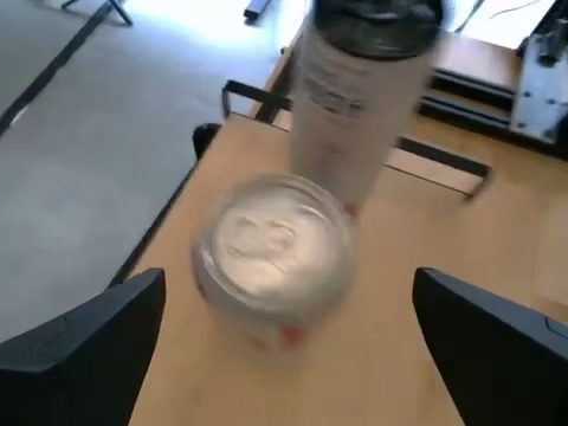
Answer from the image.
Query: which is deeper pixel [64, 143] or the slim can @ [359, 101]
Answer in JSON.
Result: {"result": "pixel [64, 143]"}
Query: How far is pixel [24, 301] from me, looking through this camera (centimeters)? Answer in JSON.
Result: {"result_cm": 104.6}
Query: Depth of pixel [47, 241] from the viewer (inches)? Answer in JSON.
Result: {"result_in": 44.7}
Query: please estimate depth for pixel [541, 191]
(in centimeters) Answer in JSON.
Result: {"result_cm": 47.0}
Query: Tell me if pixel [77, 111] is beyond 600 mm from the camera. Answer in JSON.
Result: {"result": true}
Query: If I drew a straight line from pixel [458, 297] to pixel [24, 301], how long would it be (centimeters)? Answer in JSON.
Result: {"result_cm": 126.9}
